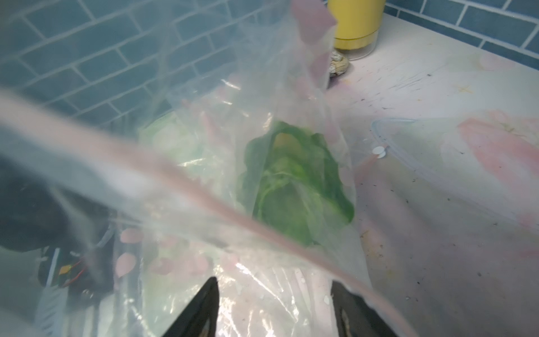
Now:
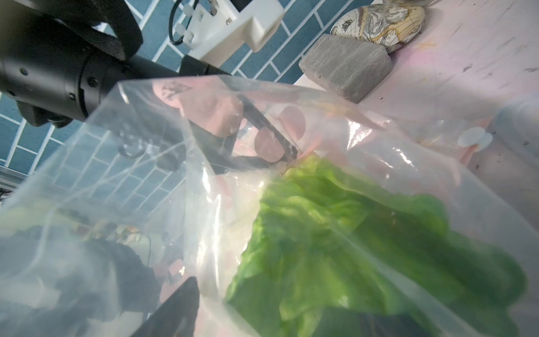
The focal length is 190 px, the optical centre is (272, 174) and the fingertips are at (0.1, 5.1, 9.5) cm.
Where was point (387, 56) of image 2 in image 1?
[329, 78]
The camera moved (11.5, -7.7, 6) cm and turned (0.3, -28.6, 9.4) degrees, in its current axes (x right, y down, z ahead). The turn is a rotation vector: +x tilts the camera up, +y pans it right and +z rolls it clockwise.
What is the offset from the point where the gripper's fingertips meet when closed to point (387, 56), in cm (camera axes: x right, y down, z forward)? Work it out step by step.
Match in image 1: (329, 78)
Lens distortion: small
With the camera's turn undone = (329, 78) rotated by (-0.3, 28.6, -9.4) degrees = (437, 28)
Disparity in x = 437 - 387 = 50 px
Pixels from centre = 437 - 272 = 165 px
Depth = (focal length * move right - pixels from centre * move ahead) / disparity = (190 * 11.5 - 165 * 6) / 50 = (2185 - 990) / 50 = 1195 / 50 = 23.9 cm
Right of the camera ~ 14.6 cm
Down from the camera ~ -14.0 cm
Offset = (right, down, depth) - fingertips = (14.6, -14.0, 23.9) - (0.1, 5.1, 9.5) = (14.5, -19.1, 14.4) cm
If I closed now, would that point be between the fingertips? no
